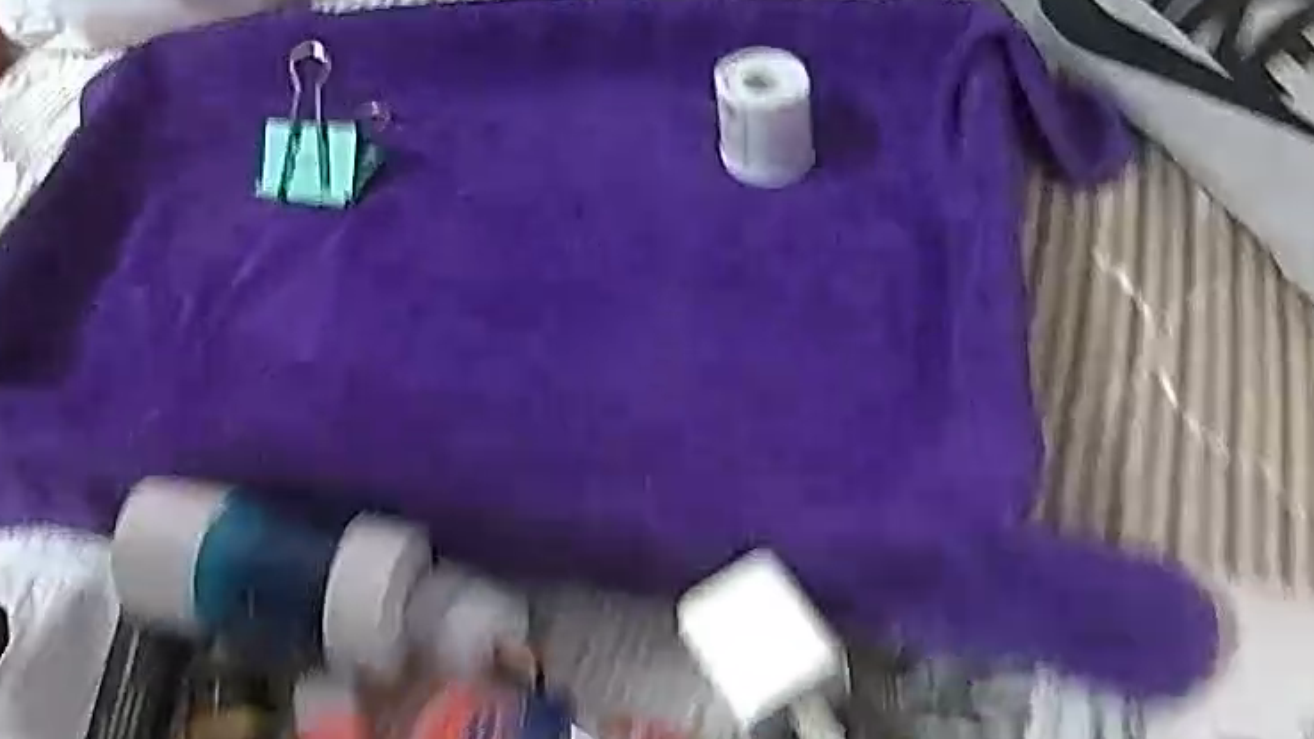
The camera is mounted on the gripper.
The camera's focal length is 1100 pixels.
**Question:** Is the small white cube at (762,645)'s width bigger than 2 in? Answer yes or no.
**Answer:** no

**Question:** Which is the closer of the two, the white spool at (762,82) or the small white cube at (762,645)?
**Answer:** the small white cube

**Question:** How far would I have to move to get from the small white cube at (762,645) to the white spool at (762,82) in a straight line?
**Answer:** 183 mm

